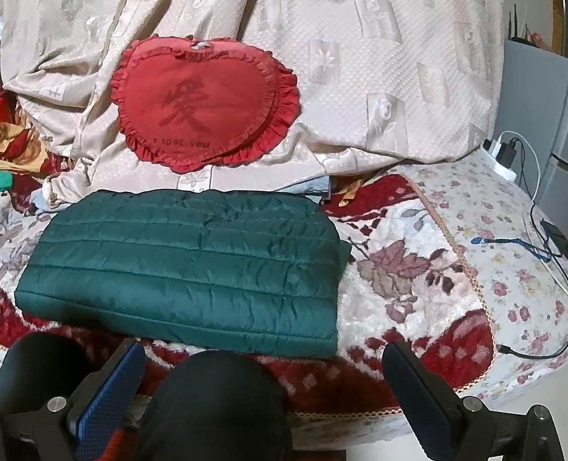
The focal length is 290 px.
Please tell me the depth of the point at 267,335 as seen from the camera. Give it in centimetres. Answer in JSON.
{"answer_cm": 28.0}
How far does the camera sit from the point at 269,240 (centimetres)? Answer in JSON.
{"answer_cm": 35.7}
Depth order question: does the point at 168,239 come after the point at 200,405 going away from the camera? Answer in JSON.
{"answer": true}
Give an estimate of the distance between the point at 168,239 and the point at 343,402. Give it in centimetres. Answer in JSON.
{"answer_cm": 29.2}
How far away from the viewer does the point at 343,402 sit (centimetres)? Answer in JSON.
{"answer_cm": 29.3}
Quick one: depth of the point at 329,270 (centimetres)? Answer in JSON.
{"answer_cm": 33.5}
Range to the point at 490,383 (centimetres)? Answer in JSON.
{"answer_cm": 27.6}
